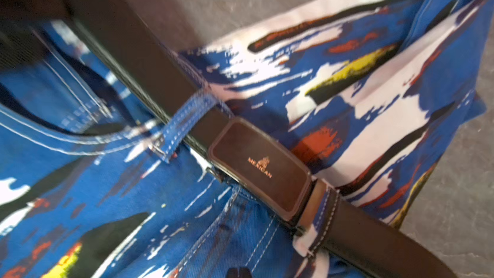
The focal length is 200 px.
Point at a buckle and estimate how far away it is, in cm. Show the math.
Location: (250, 156)
Opposite edges: (220, 133), (304, 200)
Apparent size = sqrt((304 - 220)^2 + (200 - 133)^2) = 107 px
Physical size ≈ 7.1 cm
Distance = focal length * physical size / apparent size = 200 * 7.1 / 107 = 13.3 cm
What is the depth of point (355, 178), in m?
0.182
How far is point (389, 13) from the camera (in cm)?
20.7
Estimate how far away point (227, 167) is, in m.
0.129
